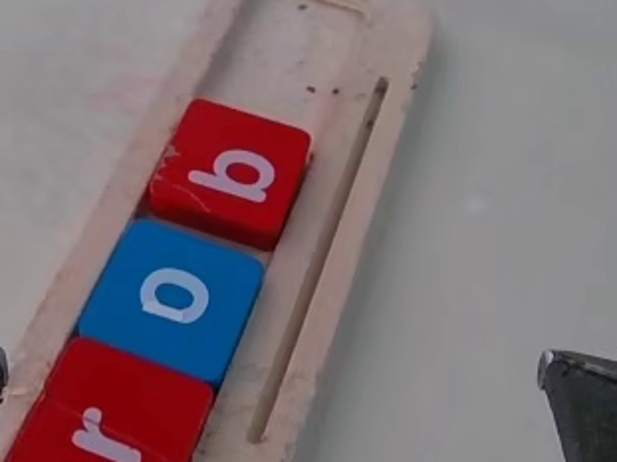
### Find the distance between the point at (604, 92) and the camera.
The depth is 23.5 centimetres.

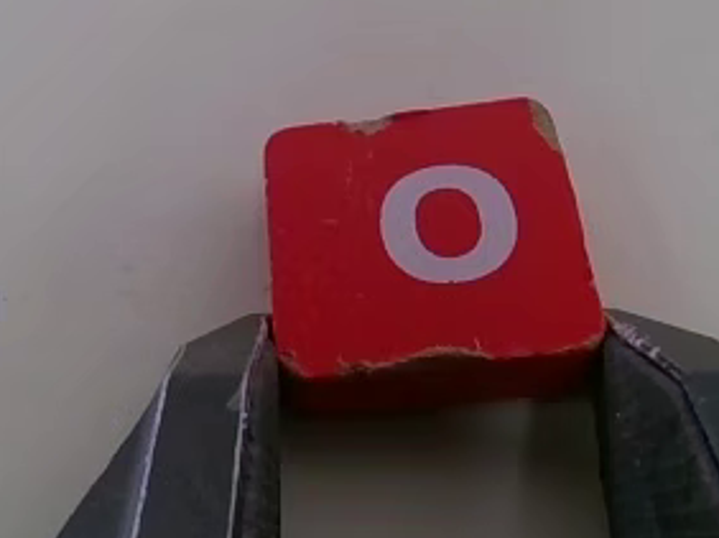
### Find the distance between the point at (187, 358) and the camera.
The depth is 9.1 centimetres.

